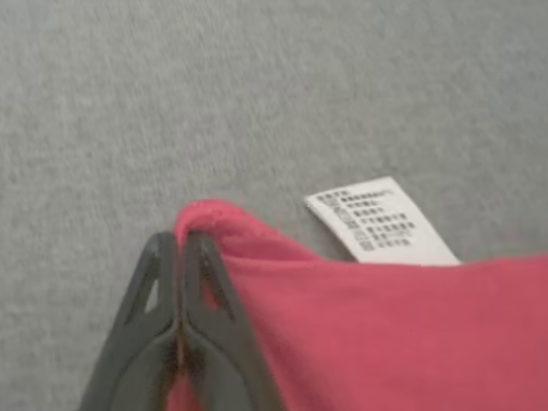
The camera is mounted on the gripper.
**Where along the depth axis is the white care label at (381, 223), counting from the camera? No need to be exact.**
roughly 0.13m

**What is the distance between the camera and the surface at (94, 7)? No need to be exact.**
roughly 0.16m

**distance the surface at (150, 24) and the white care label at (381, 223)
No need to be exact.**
roughly 0.10m

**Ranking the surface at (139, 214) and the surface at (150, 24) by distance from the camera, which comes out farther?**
the surface at (150, 24)

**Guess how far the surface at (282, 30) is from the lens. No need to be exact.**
roughly 0.17m

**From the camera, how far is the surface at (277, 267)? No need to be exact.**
roughly 0.12m

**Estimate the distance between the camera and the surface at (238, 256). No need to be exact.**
roughly 0.12m

